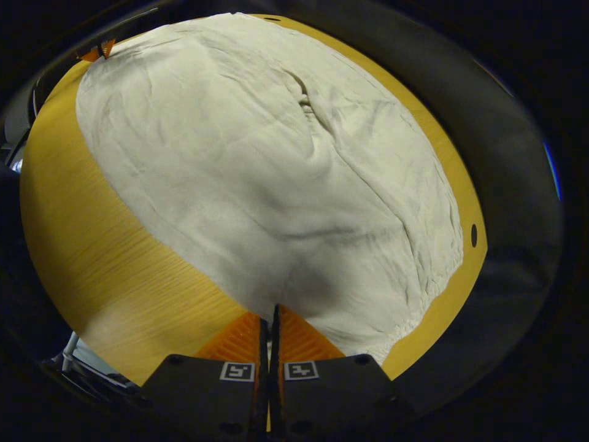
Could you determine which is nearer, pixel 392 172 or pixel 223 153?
pixel 223 153

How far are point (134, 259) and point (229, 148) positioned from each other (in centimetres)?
11.9

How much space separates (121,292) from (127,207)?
0.079 metres

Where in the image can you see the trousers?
(273,172)

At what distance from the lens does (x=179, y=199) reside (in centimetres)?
11.8

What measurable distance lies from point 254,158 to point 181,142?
5.7cm

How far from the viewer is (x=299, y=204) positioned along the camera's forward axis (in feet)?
0.470

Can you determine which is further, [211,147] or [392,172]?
[392,172]

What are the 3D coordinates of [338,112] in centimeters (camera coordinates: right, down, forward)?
(4.9, -12.5, 16.8)

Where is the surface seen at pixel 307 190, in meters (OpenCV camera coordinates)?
(0.010, -0.026, 0.146)

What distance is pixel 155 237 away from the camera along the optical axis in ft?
0.370

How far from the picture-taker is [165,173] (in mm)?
113

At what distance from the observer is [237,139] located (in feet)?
0.424

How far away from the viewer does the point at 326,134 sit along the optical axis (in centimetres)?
16.0

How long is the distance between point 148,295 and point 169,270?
34 millimetres

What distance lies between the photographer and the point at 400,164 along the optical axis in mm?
194

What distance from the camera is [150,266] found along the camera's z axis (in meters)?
0.112
